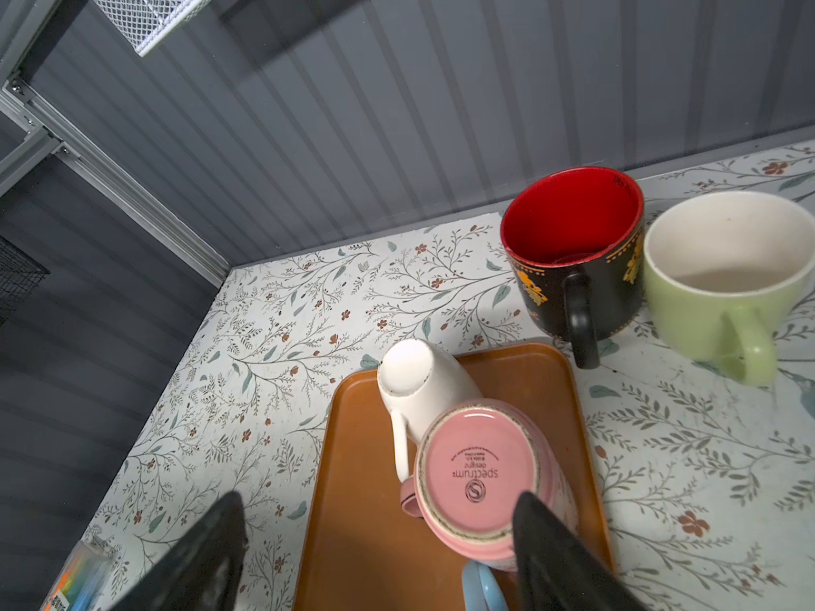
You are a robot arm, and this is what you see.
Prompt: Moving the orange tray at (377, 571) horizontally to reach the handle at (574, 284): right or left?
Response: right

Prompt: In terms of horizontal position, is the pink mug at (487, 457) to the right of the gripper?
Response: Yes.

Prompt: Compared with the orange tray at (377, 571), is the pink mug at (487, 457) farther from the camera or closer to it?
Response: closer

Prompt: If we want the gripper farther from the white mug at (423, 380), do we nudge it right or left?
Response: left

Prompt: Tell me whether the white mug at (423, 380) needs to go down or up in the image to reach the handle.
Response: up

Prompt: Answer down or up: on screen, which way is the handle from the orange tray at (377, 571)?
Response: up

